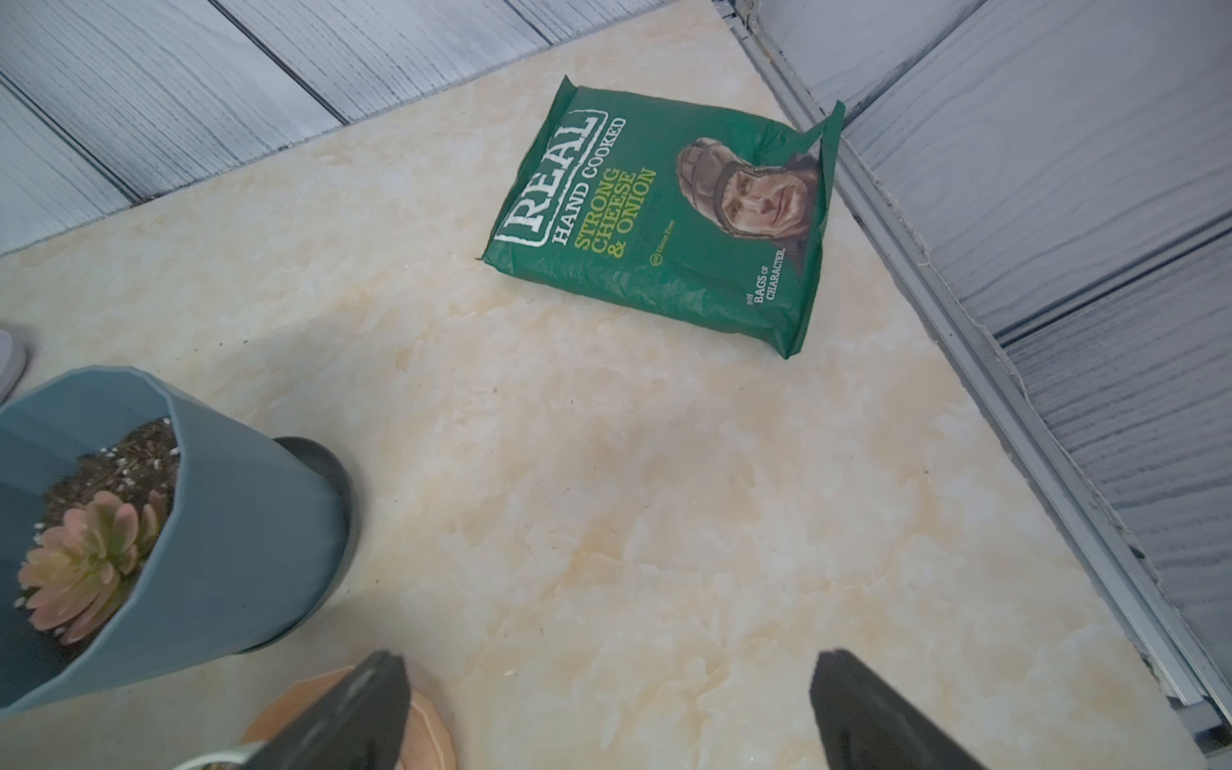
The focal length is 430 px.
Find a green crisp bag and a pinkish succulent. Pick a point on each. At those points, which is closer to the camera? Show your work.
Green crisp bag: at (665, 210), depth ≈ 31.3 cm
Pinkish succulent: at (100, 530), depth ≈ 19.6 cm
Compare the depths: 19.6 < 31.3
Closer: pinkish succulent
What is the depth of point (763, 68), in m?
0.44
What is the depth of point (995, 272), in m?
0.31
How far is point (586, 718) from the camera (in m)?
0.23
